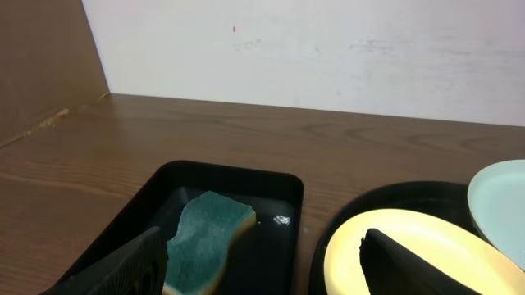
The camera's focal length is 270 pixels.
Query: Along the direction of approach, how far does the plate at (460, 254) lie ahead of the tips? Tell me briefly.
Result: 12.2 centimeters in the pointing direction.
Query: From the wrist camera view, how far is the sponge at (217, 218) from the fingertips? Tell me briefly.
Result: Estimated at 20.1 centimeters.
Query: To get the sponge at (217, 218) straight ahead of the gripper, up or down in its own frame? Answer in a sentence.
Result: To aim directly at the sponge at (217, 218), the end effector must shift, in its own frame, down.
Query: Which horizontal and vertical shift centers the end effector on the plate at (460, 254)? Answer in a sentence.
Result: Move 19.9 centimeters to the right and 14.2 centimeters down to align with the plate at (460, 254).
